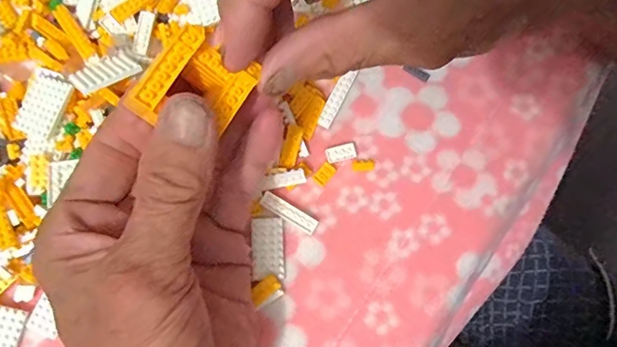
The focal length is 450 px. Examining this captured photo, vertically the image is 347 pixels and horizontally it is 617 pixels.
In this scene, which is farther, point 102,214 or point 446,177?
point 446,177

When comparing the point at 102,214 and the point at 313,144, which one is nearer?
the point at 102,214

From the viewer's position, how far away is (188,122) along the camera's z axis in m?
0.148

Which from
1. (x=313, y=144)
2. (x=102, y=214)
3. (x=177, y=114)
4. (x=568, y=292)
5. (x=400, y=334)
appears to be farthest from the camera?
(x=568, y=292)

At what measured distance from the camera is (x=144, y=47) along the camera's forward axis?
0.255 meters

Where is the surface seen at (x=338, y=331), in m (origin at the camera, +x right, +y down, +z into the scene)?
(0.015, 0.080, 0.229)

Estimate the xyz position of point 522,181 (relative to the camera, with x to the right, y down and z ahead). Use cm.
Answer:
(12.0, 0.4, 25.4)

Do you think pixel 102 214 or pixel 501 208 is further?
pixel 501 208

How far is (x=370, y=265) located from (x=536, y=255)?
24.4cm

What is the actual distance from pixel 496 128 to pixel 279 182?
0.419ft

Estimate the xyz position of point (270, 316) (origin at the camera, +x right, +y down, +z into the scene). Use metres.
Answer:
(-0.019, 0.072, 0.228)

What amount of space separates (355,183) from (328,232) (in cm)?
3.1

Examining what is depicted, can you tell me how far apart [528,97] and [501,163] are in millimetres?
44

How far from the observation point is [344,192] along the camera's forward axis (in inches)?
9.69

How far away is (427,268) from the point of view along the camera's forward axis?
23.7cm

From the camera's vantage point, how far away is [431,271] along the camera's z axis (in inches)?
9.32

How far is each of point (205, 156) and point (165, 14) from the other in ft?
0.483

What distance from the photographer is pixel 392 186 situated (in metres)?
0.247

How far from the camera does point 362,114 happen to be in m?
0.259

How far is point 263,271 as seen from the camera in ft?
0.756

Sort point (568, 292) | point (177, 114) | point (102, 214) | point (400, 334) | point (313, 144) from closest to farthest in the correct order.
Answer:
point (177, 114)
point (102, 214)
point (400, 334)
point (313, 144)
point (568, 292)

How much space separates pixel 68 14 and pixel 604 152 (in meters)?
0.590

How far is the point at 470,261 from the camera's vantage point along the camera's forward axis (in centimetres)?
24.1
